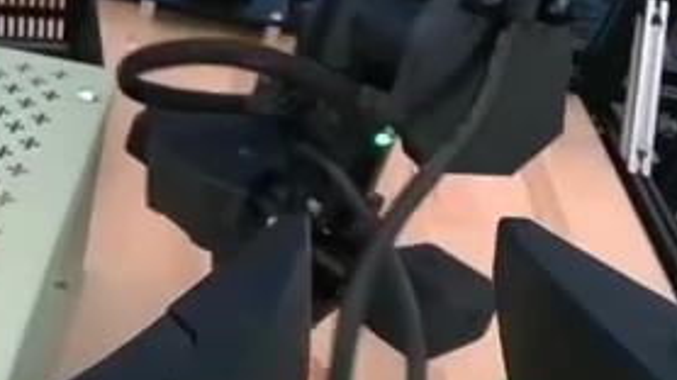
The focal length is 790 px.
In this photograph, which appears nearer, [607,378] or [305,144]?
[607,378]

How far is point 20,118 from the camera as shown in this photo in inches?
12.44

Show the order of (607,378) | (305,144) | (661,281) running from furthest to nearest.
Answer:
(661,281) > (305,144) > (607,378)

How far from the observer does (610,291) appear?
0.273 ft

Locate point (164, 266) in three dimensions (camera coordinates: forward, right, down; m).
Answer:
(0.458, -0.101, 0.043)

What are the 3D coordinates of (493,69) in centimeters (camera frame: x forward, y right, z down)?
(24.6, 4.8, -3.8)

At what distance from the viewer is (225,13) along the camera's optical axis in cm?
64.5

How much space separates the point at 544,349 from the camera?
0.292 feet

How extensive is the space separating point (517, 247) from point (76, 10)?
53.2 centimetres

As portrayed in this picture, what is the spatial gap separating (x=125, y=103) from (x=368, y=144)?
1.089ft

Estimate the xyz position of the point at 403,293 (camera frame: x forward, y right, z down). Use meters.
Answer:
(0.277, 0.022, 0.035)

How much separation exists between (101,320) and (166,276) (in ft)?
0.156

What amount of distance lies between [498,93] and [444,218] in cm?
31.1

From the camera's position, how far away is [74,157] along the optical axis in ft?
1.013

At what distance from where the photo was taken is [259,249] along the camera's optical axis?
0.093m

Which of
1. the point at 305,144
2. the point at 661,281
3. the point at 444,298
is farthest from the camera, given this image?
the point at 661,281

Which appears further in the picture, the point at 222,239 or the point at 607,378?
the point at 222,239

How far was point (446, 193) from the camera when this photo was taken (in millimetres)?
579

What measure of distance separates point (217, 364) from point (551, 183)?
23.02 inches

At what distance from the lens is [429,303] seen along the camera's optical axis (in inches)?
11.68

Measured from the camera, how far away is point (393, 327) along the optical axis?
0.936 feet

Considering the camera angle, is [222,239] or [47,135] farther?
[47,135]

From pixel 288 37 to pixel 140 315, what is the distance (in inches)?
12.66
